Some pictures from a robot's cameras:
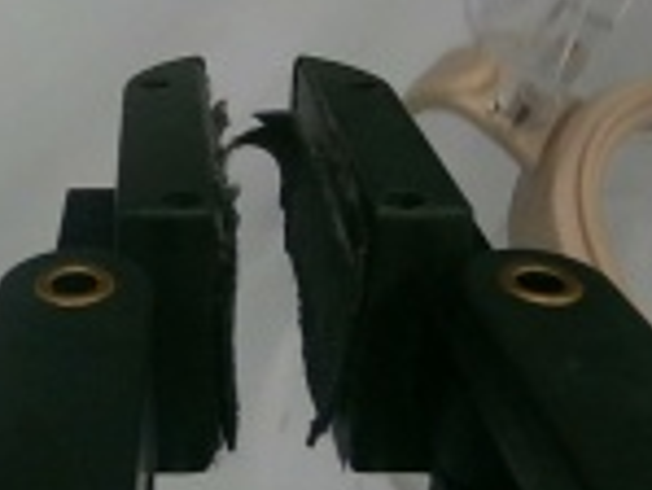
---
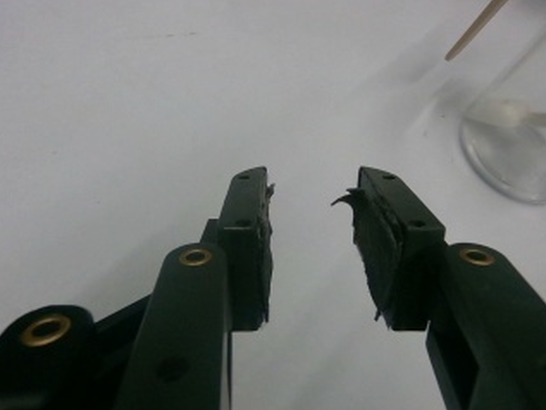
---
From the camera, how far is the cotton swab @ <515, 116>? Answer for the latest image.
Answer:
The camera is 19.7cm from the cotton swab @ <515, 116>.
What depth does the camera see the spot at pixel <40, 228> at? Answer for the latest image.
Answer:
16.2cm or so.
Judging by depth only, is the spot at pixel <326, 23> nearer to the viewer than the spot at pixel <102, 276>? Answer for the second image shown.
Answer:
nope
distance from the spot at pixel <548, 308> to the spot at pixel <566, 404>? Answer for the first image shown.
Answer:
1.2cm
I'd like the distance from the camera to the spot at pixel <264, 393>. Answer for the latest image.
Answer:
Roughly 14.7cm.
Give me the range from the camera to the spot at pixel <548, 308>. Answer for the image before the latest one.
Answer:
Looks like 7.7cm.
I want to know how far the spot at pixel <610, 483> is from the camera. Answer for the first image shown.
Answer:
About 6.1cm from the camera.
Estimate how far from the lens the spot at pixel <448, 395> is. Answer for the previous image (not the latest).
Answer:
The depth is 8.6cm.
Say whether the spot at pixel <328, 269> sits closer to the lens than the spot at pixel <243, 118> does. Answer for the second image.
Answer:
yep
